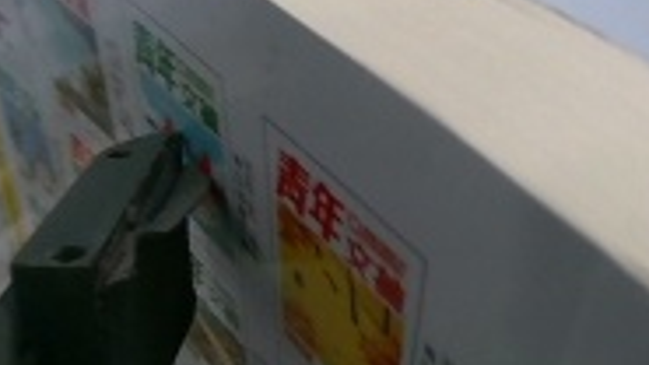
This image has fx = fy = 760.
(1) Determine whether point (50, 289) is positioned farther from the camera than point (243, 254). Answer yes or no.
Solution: no
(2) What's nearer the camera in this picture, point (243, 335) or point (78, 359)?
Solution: point (78, 359)
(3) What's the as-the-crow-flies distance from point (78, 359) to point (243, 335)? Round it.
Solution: about 2 inches
